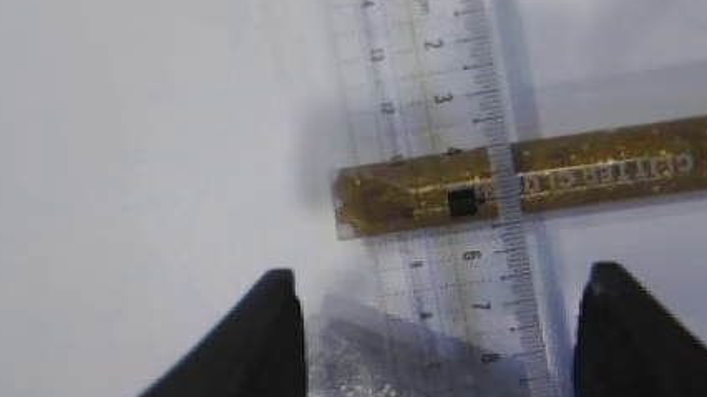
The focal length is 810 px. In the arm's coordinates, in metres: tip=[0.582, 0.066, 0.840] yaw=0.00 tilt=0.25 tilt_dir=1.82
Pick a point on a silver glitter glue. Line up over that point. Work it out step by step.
Silver glitter glue: at (415, 374)
Going straight down, the gripper lands at: (441, 222)
Offset right in the picture ~ -0.005 m
Offset up in the picture ~ -0.031 m
Picture right, in the arm's axes = (cos(yaw), sin(yaw)) = (cos(0.00), sin(0.00)) = (1.000, 0.000)
Picture up, in the arm's axes = (-sin(yaw), cos(yaw)) = (0.000, 1.000)
Move = offset right * picture right + offset up * picture up = -0.005 * (1.000, 0.000) + (-0.031) * (0.000, 1.000) = (-0.005, -0.031) m
Goal = tip + move = (0.582, 0.066) + (-0.005, -0.031) = (0.577, 0.035) m
Length of the move = sqrt((-0.005)**2 + (-0.031)**2) = 0.031 m
Lined up before the move (within 0.02 m)? 0.031 >= 0.02, so no
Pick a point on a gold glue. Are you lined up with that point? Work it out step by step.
Gold glue: at (606, 168)
Going straight down, the gripper lands at: (441, 222)
Offset right in the picture ~ 0.030 m
Offset up in the picture ~ 0.011 m
Picture right, in the arm's axes = (cos(yaw), sin(yaw)) = (cos(0.00), sin(0.00)) = (1.000, 0.000)
Picture up, in the arm's axes = (-sin(yaw), cos(yaw)) = (0.000, 1.000)
Move = offset right * picture right + offset up * picture up = 0.030 * (1.000, 0.000) + 0.011 * (0.000, 1.000) = (0.030, 0.011) m
Goal = tip + move = (0.582, 0.066) + (0.030, 0.011) = (0.612, 0.077) m
Length of the move = sqrt(0.030**2 + 0.011**2) = 0.032 m
Lined up (within 0.02 m)? 0.032 >= 0.02, so no
